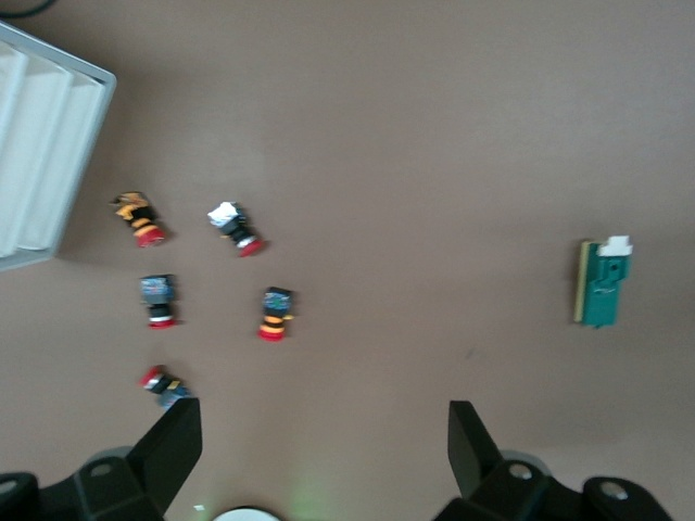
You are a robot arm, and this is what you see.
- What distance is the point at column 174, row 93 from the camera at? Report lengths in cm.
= 57.9
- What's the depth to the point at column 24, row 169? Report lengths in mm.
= 508
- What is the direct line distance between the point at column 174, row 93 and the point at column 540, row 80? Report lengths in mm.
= 504
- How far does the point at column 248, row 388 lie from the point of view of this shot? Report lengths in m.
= 0.665
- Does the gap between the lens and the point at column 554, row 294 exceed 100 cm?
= No.
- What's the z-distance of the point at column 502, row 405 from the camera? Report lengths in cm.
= 66.6
